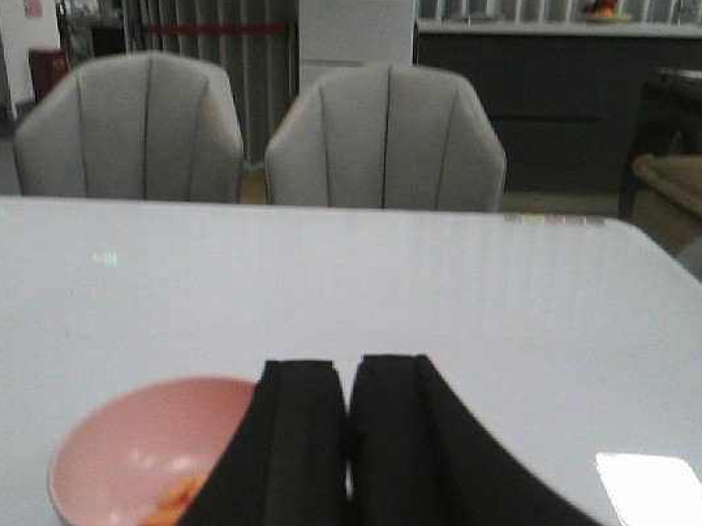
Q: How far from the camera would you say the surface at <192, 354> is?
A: roughly 54.7 centimetres
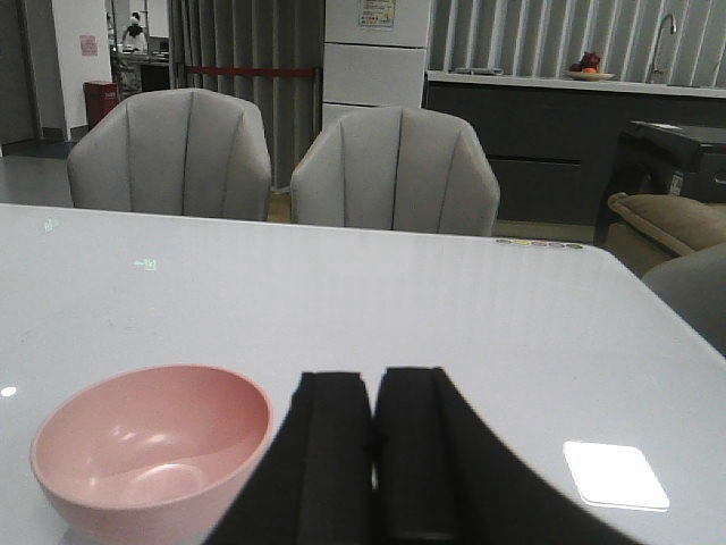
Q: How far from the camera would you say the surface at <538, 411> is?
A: roughly 47.6 centimetres
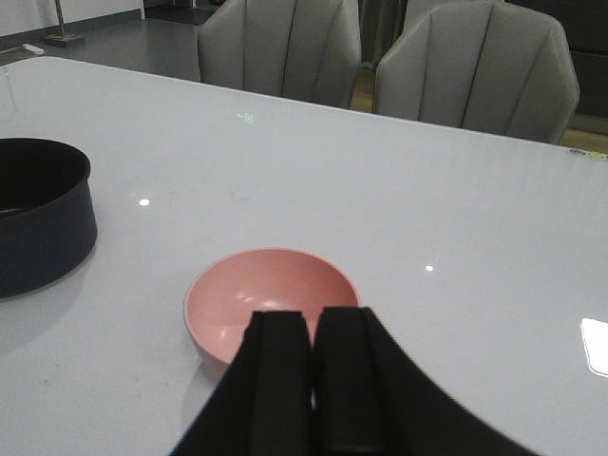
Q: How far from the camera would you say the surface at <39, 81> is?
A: roughly 92.1 centimetres
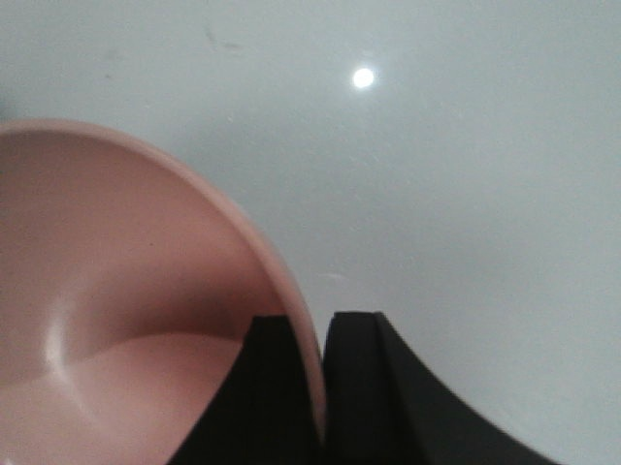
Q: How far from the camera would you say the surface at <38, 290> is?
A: roughly 15.0 centimetres
